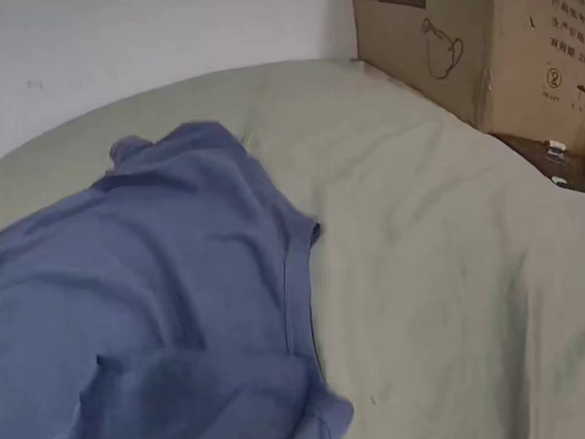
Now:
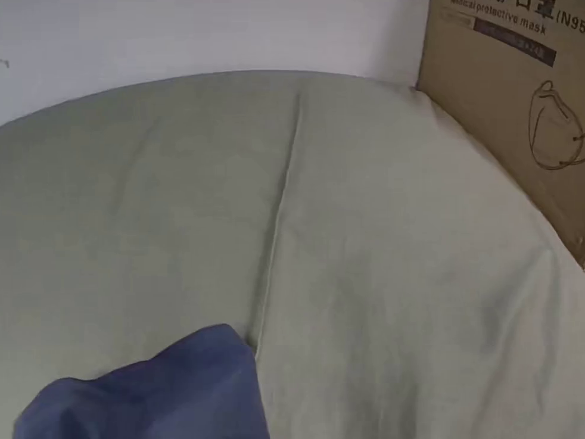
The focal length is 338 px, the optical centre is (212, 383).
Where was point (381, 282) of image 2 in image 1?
[306, 142]
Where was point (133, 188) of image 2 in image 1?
[161, 138]
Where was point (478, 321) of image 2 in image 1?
[369, 147]
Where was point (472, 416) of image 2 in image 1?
[366, 175]
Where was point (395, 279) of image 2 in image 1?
[315, 140]
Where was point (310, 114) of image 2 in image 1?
[268, 87]
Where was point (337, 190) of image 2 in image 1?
[283, 116]
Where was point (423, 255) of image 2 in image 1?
[334, 130]
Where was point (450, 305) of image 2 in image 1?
[350, 144]
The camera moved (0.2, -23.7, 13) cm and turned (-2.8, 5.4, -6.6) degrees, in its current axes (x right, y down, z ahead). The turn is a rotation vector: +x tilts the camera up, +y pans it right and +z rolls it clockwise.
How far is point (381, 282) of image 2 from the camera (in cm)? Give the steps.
Same point in image 1: (306, 142)
Lens distortion: too large to triangulate
Depth by eye ~ 21.4 cm
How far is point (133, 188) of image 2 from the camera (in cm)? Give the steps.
Same point in image 1: (161, 138)
Lens distortion: too large to triangulate
Depth by eye ~ 29.8 cm
